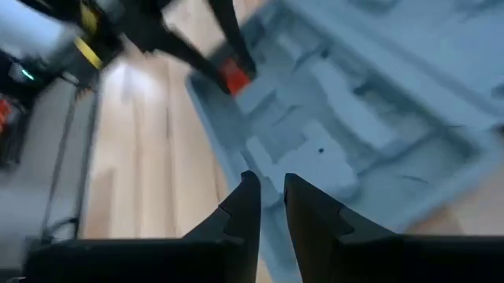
**Question:** Express the moulded grey insert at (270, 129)'s location in a fingertip-centered frame whose axes match the camera (x right, y down, z forward). Units: cm.
**Answer:** (0.4, -2.8, 7.9)

